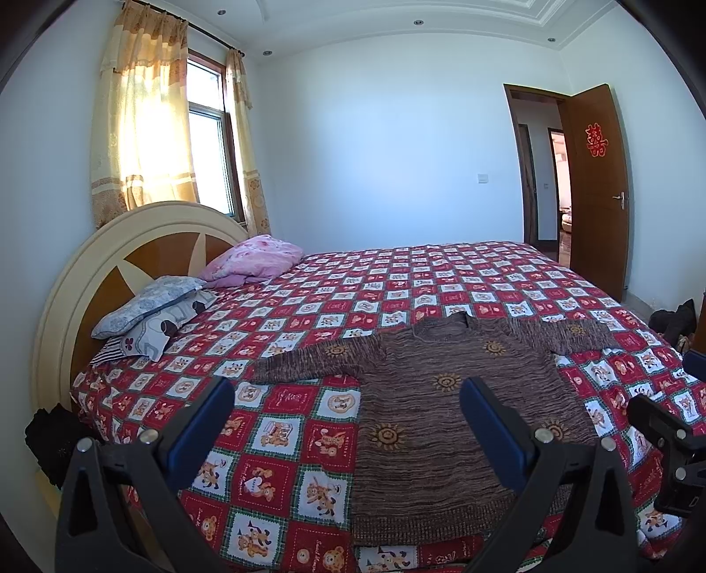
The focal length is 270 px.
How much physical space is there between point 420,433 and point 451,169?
2431mm

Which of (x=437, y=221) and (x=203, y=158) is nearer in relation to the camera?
(x=203, y=158)

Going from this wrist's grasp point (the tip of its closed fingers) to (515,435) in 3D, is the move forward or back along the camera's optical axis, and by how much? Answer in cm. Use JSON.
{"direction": "back", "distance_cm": 6.6}

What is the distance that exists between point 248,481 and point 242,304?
0.806m

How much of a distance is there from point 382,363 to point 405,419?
6.72 inches

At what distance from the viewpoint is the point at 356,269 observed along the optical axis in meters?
1.284

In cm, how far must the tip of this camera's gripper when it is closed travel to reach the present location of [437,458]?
29.6

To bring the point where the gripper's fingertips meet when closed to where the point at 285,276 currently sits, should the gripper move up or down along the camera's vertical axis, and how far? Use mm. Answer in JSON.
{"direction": "up", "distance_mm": 159}

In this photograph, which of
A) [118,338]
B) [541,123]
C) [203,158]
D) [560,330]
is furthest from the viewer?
[541,123]

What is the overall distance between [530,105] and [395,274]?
4423mm

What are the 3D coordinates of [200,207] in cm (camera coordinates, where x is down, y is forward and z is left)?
(-56.2, 140.3, 87.2)

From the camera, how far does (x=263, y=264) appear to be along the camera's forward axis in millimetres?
1354

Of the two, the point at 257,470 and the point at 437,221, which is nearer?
the point at 257,470

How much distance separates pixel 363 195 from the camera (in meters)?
2.357

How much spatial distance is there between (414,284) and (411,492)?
0.784m

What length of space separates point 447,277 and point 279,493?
3.029ft

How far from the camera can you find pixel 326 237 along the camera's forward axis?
2.539 m

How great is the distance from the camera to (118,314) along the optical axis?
0.675m

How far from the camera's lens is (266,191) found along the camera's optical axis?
7.547 feet

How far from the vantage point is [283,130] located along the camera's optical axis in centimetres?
221.0

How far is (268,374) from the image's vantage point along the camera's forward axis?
0.535 meters

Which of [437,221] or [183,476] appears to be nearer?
[183,476]

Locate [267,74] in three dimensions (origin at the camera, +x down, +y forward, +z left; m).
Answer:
(-2.345, 1.983, 0.798)

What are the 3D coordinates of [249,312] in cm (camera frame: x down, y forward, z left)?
(4.6, 95.3, 35.0)

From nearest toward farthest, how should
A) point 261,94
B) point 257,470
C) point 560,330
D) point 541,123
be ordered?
1. point 257,470
2. point 560,330
3. point 261,94
4. point 541,123

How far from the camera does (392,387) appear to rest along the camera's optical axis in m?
0.481

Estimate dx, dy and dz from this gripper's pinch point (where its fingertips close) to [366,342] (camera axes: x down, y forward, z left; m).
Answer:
(0.069, 0.521, -0.053)
